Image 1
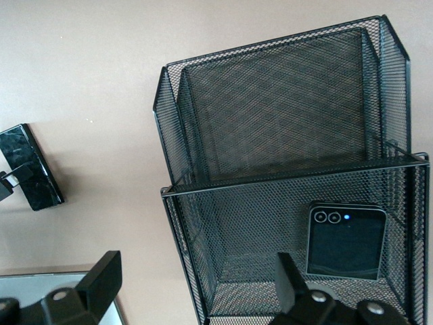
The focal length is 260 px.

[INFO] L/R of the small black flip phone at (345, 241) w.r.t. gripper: right
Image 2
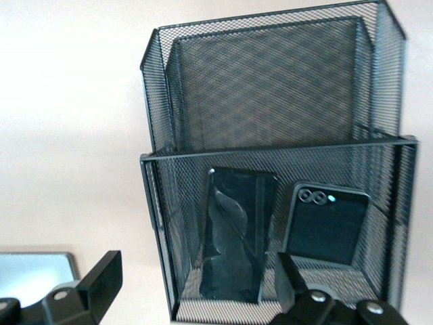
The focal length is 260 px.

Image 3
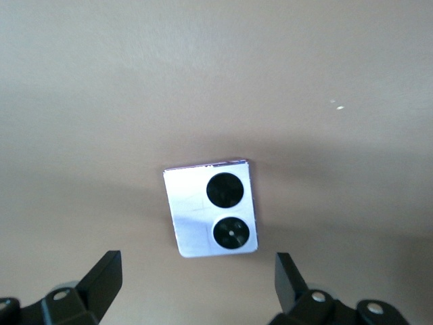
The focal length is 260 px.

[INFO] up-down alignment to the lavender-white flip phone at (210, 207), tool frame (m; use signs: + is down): -0.012
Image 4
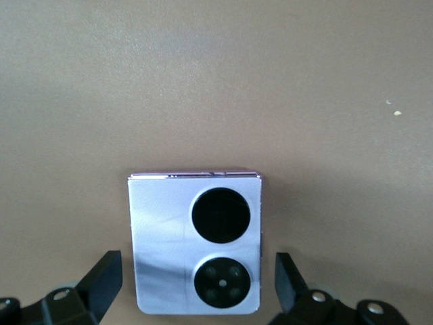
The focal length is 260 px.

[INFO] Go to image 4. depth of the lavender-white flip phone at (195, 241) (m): 0.152
